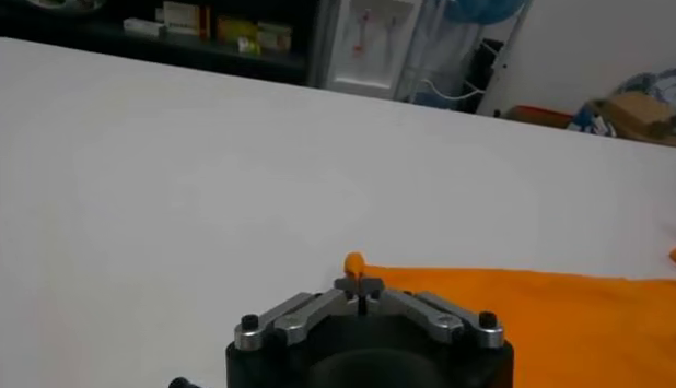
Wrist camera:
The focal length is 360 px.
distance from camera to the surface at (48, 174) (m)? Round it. 0.24 meters
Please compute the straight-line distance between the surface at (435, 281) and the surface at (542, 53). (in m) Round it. 2.03 meters
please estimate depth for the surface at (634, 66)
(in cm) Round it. 193 centimeters
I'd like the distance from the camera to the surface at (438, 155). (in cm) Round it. 38 centimeters
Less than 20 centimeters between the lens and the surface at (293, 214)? no
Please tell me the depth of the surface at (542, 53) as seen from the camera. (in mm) 1841 millimeters
